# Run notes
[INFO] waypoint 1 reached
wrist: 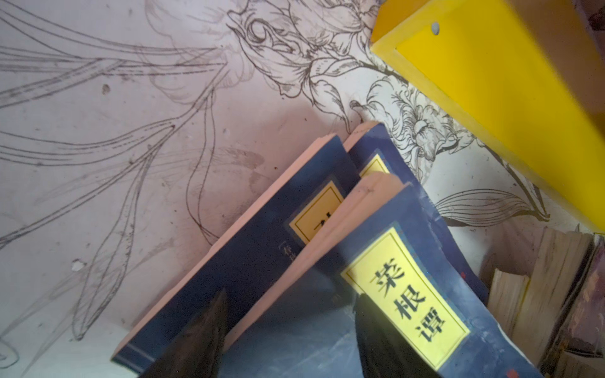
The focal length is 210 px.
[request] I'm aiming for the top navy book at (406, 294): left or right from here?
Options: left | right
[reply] right
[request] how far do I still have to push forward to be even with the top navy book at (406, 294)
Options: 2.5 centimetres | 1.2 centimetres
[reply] 1.2 centimetres
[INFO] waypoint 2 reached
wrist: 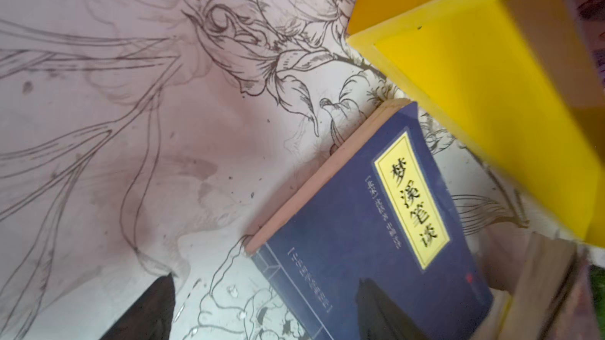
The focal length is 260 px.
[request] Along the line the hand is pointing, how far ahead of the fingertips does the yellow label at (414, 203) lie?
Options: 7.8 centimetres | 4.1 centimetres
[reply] 7.8 centimetres
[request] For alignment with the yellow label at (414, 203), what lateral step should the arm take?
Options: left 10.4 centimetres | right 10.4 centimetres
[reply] right 10.4 centimetres
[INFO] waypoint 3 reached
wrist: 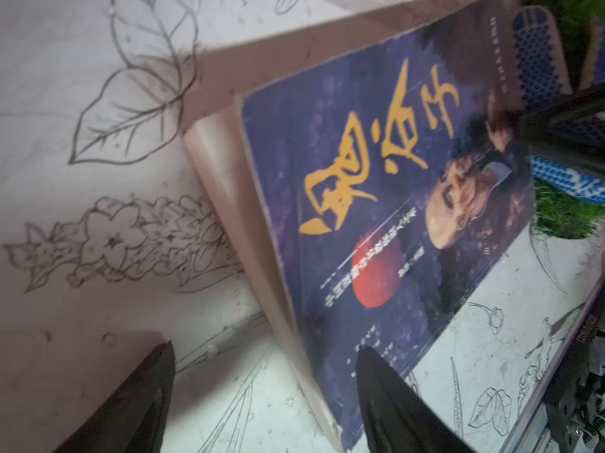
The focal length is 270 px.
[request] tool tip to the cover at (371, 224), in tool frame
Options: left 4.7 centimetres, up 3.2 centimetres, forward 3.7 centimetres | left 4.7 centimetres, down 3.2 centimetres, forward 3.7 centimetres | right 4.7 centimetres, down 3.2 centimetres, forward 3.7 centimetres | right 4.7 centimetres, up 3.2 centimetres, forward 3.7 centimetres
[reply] right 4.7 centimetres, up 3.2 centimetres, forward 3.7 centimetres
